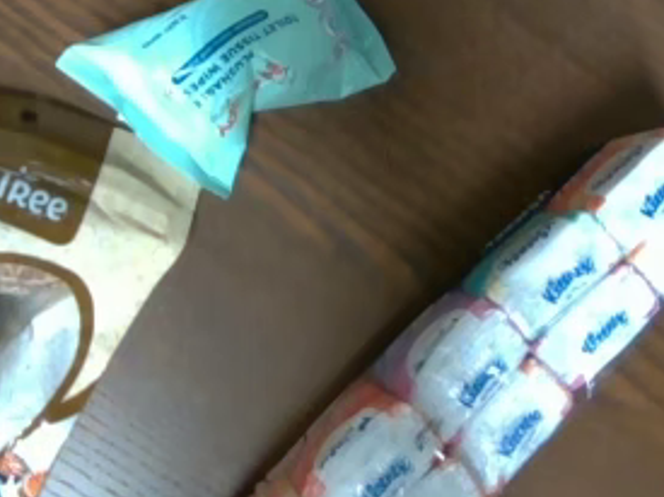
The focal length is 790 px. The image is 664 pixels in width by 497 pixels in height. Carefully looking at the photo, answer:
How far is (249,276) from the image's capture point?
36.5 cm

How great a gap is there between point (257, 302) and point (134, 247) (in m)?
0.065

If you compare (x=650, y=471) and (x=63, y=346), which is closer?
(x=63, y=346)

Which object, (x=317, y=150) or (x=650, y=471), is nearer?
(x=317, y=150)

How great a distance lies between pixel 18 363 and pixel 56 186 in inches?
3.09

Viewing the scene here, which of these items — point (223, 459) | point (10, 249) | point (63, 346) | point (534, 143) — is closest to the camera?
point (10, 249)

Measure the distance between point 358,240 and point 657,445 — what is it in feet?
0.608

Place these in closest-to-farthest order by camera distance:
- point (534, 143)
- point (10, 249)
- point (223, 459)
point (10, 249) < point (223, 459) < point (534, 143)

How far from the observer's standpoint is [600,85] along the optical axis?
397 millimetres

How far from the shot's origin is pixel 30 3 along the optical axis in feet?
1.138

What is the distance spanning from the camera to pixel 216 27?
316mm

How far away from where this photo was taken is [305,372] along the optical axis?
0.369 metres

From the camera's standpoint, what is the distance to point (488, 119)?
386 mm

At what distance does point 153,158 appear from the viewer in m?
0.349

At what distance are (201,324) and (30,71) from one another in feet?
0.454

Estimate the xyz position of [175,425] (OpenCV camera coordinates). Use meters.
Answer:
(-0.072, 0.081, 0.358)

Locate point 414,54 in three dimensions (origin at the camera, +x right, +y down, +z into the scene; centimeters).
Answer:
(3.9, -9.5, 37.9)

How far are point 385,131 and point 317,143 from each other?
0.110 feet

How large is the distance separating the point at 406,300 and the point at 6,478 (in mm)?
194

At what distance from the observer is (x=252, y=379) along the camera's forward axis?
0.365 m

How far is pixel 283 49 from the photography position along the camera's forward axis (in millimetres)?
326

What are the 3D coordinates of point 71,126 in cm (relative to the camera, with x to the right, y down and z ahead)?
(-11.5, -5.4, 34.0)
